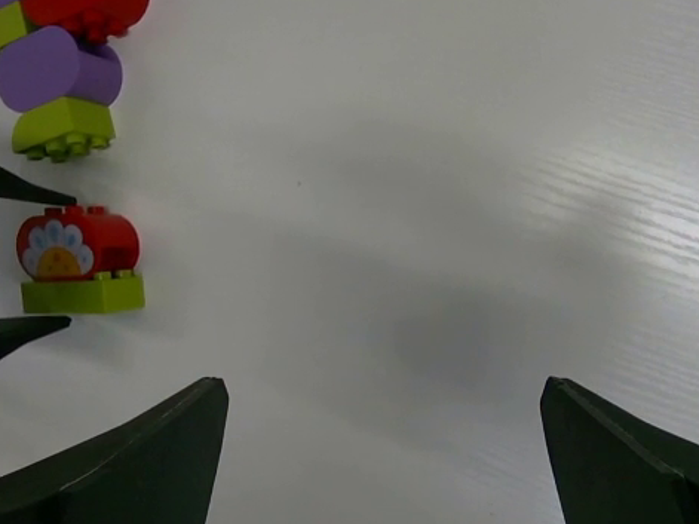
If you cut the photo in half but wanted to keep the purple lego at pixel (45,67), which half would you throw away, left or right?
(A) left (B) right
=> B
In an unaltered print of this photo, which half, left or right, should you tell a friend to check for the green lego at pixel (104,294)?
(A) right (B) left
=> B
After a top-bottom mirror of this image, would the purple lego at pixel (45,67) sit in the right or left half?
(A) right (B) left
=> B
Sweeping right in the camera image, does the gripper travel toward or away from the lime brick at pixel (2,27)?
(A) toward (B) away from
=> B
